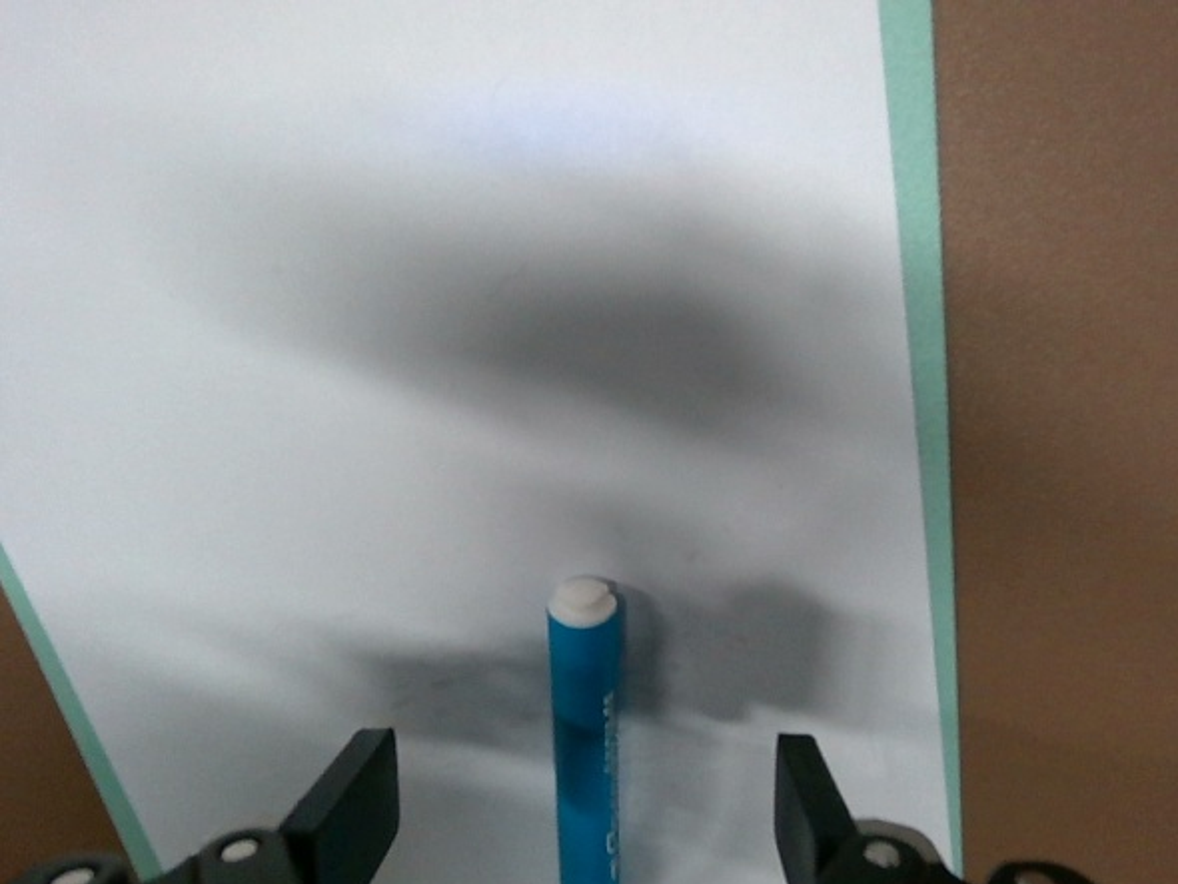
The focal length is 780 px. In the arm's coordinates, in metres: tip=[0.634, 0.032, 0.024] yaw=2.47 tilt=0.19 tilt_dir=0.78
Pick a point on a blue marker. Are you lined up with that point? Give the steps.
Blue marker: at (588, 779)
Spot straight below the gripper: (597, 730)
Gap right in the image ≈ -0.002 m
Gap up in the image ≈ -0.013 m
Image right, in the arm's axes = (cos(yaw), sin(yaw)) = (cos(2.47), sin(2.47)) = (-0.783, 0.622)
Image up, in the arm's axes = (-sin(yaw), cos(yaw)) = (-0.622, -0.783)
Move = gap right · image right + gap up · image up = -0.002 · (-0.783, 0.622) + (-0.013) · (-0.622, -0.783) = (0.010, 0.009) m
Target = tip + move = (0.634, 0.032) + (0.010, 0.009) = (0.644, 0.041) m
Length of the move = √(0.010² + 0.009²) = 0.013 m
Lined up (within 0.02 m)? 0.013 < 0.02, so yes
